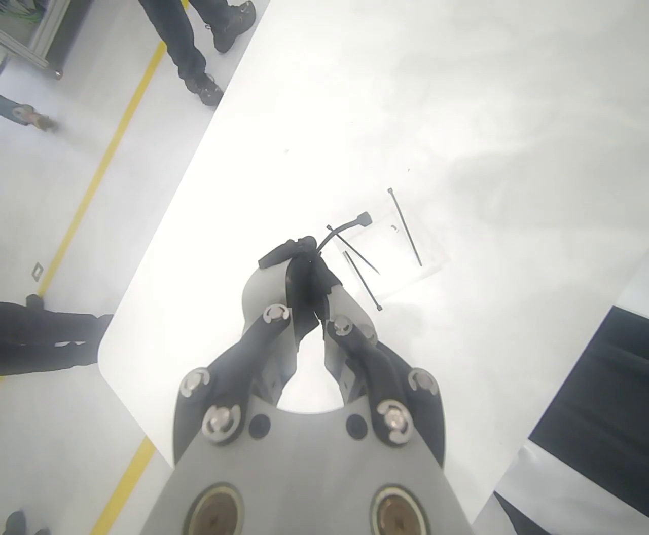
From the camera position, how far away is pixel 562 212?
0.767 ft

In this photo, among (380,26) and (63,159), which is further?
(63,159)

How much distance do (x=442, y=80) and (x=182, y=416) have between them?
41.8 centimetres

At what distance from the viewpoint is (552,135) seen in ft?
0.802

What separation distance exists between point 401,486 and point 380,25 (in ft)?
1.640

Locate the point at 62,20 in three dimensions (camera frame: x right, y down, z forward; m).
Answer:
(-2.223, -2.181, 2.004)

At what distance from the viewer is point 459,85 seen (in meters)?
0.285

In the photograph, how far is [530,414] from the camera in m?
0.224

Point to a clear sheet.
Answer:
[431, 260]

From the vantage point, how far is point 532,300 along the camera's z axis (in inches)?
9.19

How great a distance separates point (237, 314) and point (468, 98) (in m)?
0.428

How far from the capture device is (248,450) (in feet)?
0.178

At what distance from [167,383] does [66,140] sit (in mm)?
2678

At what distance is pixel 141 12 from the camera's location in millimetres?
1757

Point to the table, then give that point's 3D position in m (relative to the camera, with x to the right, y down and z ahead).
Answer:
[457, 102], at (0.182, -0.205, 0.284)

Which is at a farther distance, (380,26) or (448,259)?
(380,26)

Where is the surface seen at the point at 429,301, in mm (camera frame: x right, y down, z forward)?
(138, 42, 266)

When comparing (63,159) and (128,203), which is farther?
(63,159)

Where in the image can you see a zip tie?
(358, 253)

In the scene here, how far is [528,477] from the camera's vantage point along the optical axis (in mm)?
462
